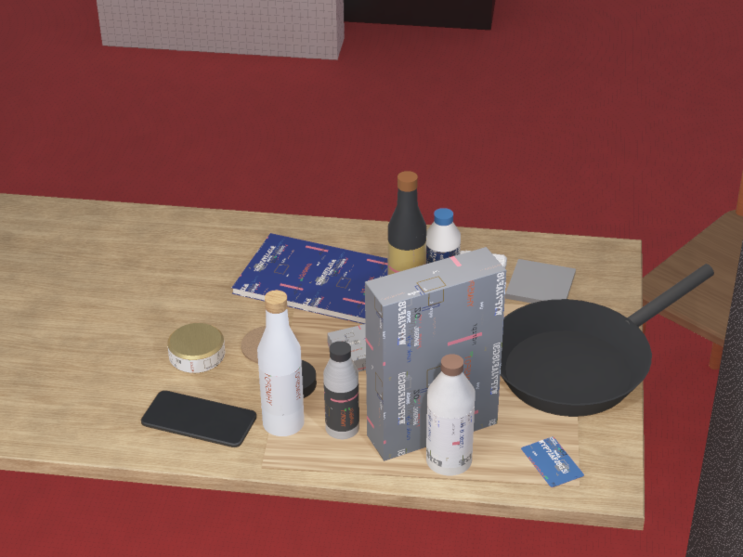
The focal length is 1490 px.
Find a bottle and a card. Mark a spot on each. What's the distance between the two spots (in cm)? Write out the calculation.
Bottle: pixel (280, 370), depth ≈ 204.5 cm
Card: pixel (552, 461), depth ≈ 207.6 cm
Offset across the image ≈ 40.0 cm
Depth offset = 207.6 - 204.5 = 3.1 cm
Distance = sqrt(offset across the image^2 + depth offset^2) = sqrt(40.0^2 + 3.1^2) = 40.1 cm
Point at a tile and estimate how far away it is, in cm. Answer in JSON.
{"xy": [540, 281], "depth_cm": 238.2}
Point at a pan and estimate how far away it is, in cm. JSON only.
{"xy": [580, 351], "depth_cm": 225.6}
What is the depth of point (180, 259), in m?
2.457
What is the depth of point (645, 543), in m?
3.181
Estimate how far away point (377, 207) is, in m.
4.170
